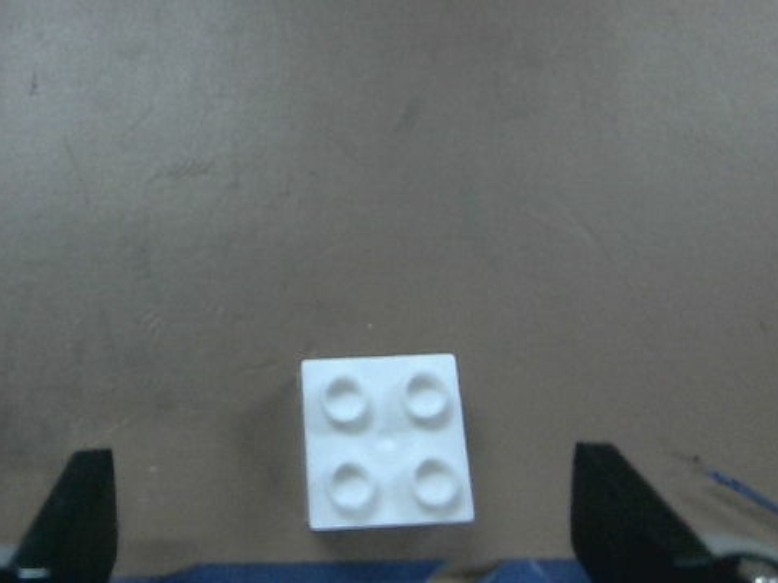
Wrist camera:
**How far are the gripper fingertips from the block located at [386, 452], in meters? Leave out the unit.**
0.018

